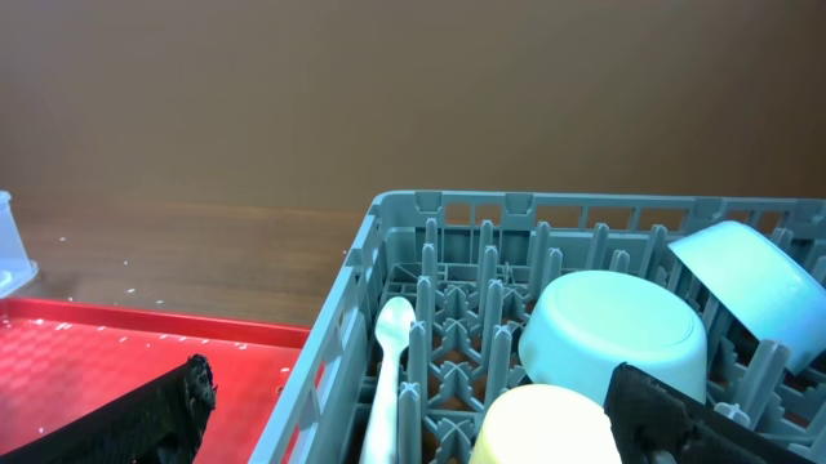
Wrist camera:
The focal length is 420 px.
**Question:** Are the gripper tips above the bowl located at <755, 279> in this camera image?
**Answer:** No.

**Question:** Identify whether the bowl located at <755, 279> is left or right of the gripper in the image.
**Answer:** Right, I think.

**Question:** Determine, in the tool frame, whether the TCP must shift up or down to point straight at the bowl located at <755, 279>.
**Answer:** Move the gripper down.

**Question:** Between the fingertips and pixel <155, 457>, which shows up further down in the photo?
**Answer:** Pixel <155, 457> is further down in the photo.

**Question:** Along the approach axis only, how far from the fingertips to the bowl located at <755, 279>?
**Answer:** Still 6.5 inches.

